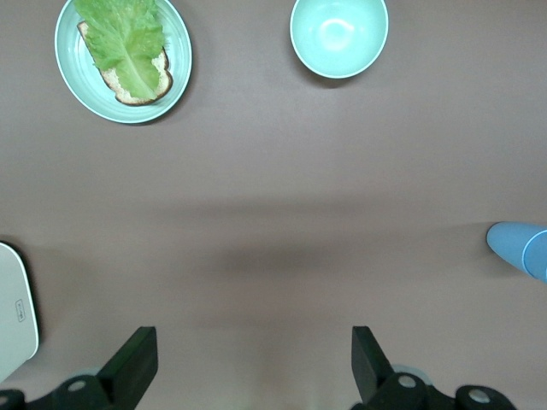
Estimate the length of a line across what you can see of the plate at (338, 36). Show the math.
Real span ≈ 13.0 cm
Edge pixels: (291, 39), (385, 39)
Apparent span = 385 − 291 = 94 px
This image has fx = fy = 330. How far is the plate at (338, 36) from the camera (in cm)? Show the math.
Depth = focal length × real span / apparent span = 330 × 13.0 / 94 = 45.6 cm
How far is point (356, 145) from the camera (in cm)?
53.8
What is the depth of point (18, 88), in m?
0.52
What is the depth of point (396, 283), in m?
0.59
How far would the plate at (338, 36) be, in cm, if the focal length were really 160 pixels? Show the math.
Depth = focal length × real span / apparent span = 160 × 13.0 / 94 = 22.1 cm
